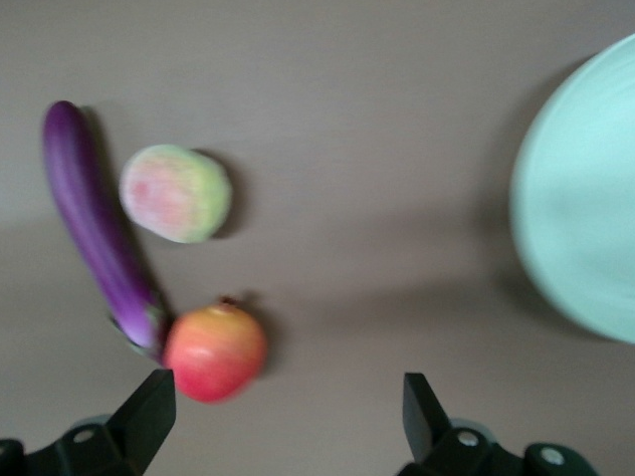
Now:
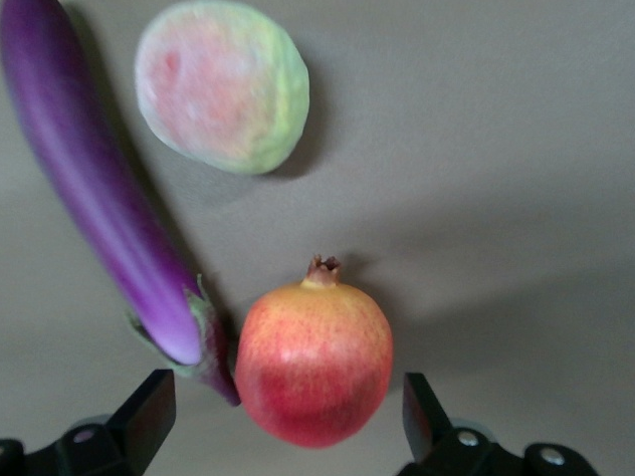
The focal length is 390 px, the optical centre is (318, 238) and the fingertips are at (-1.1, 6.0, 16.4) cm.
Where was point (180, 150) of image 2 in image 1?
[148, 228]
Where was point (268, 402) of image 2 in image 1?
[184, 377]
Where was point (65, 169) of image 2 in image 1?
[77, 223]
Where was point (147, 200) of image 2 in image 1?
[127, 242]
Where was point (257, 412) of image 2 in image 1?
[178, 382]
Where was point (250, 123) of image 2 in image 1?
[186, 225]
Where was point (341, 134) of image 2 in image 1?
[252, 216]
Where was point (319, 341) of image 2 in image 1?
[214, 347]
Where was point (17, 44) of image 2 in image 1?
[53, 143]
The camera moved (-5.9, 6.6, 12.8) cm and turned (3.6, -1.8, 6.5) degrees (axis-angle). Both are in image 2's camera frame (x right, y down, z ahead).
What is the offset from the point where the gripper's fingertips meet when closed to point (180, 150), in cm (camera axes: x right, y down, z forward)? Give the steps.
Match in image 1: (148, 228)
Lens distortion: small
With the camera's turn undone = (148, 228) rotated by (-3.6, 1.8, -6.5) degrees = (163, 271)
Shift in y = 271 - 150 = 121 px
Pixels from centre = 271 - 238 = 33 px
Depth = (focal length * move down - pixels from centre * move ahead) / shift = (390 * 6.6 - 33 * 12.8) / 121 = (2574 - 422.4) / 121 = 2151.6 / 121 = 17.8 cm
Right of the camera = (x - centre x) * depth / focal length = (180 - 318) * 17.8 / 390 = -6.3 cm
Down from the camera = (y - centre y) * depth / focal length = (150 - 238) * 17.8 / 390 = -4.0 cm
From the fingertips = (right, down, depth) - fingertips = (-6.3, -4.0, 17.8) - (-1.1, 6.0, 16.4) = (-5.2, -10.0, 1.4) cm
Between the fingers? no
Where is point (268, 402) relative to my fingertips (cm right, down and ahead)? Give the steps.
Match in image 1: (184, 377)
Lens distortion: small
With the camera's turn undone = (184, 377) rotated by (-3.6, 1.8, -6.5) degrees = (212, 418)
Shift in x = 212 - 268 = -56 px
Pixels from centre = 212 - 318 = -106 px
Depth = (focal length * move right - pixels from centre * move ahead) / shift = (390 * (-5.9) - (-106) * 12.8) / (-56) = (-2301 - (-1356.8)) / (-56) = -944.2 / (-56) = 16.9 cm
Right of the camera = (x - centre x) * depth / focal length = (268 - 318) * 16.9 / 390 = -2.2 cm
Down from the camera = (y - centre y) * depth / focal length = (402 - 238) * 16.9 / 390 = 7.1 cm
From the fingertips = (right, down, depth) - fingertips = (-2.2, 7.1, 16.9) - (-1.1, 6.0, 16.4) = (-1.1, 1.1, 0.5) cm
Between the fingers? maybe
